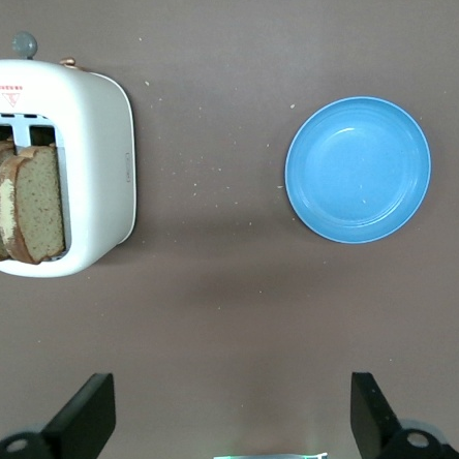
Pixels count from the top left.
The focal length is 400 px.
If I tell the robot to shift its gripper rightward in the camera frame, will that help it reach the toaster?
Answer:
no
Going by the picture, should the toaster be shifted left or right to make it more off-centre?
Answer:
left
